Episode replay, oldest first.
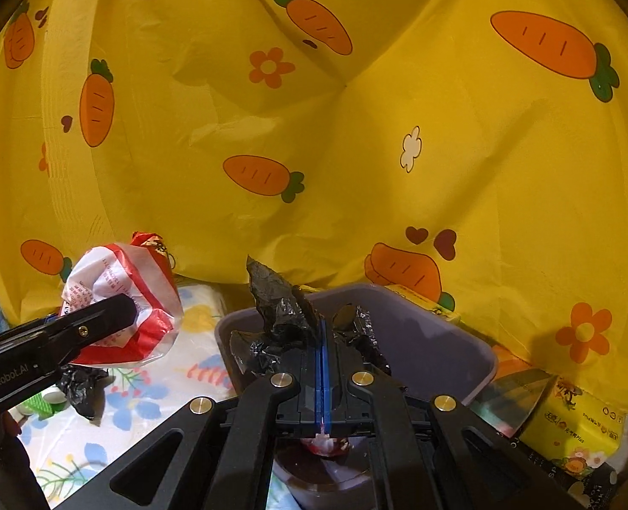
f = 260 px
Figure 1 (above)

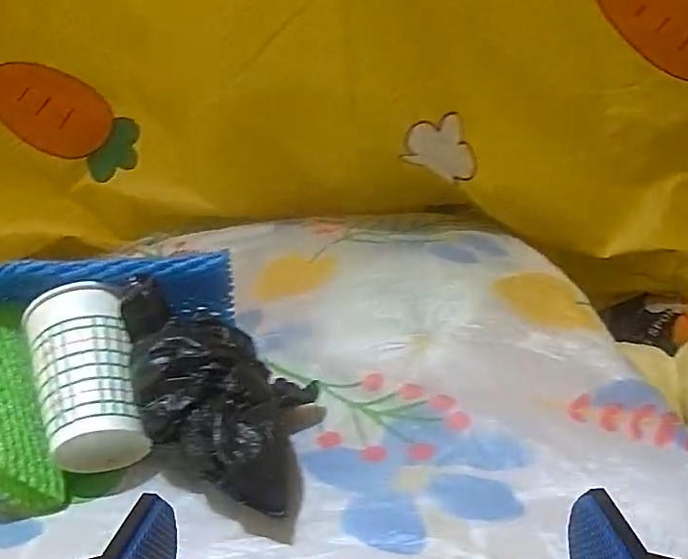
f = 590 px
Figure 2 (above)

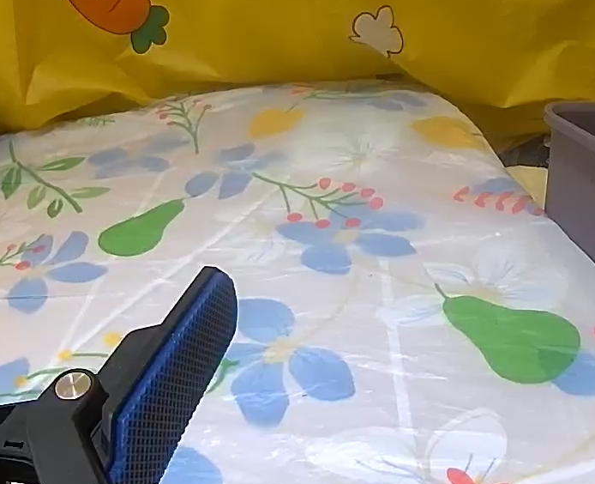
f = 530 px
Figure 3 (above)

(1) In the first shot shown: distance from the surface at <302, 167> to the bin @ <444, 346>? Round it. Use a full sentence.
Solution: The estimated distance from the bin @ <444, 346> to the surface at <302, 167> is 0.41 m.
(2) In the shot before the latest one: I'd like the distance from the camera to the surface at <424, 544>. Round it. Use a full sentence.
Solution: In camera coordinates, the surface at <424, 544> has a depth of 0.22 m.
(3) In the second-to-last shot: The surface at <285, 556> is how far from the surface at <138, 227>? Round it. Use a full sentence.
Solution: The vector from the surface at <138, 227> to the surface at <285, 556> has a length of 0.39 m.
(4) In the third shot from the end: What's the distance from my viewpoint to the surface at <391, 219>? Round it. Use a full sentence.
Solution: The image puts the surface at <391, 219> at a depth of 0.41 m.
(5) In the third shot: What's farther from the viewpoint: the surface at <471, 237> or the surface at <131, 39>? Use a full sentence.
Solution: Ranking the surface at <471, 237> and the surface at <131, 39> by depth, the farther comes out as the surface at <131, 39>.
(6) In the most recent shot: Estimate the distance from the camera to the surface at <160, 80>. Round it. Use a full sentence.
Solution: The z-distance from the camera to the surface at <160, 80> is 0.64 m.
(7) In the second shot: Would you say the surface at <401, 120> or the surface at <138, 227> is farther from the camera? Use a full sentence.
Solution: Out of the surface at <401, 120> and the surface at <138, 227>, the one further from the camera is the surface at <138, 227>.
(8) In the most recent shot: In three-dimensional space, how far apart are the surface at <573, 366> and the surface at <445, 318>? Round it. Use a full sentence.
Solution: A string stretched from the surface at <573, 366> to the surface at <445, 318> would measure 0.08 m.
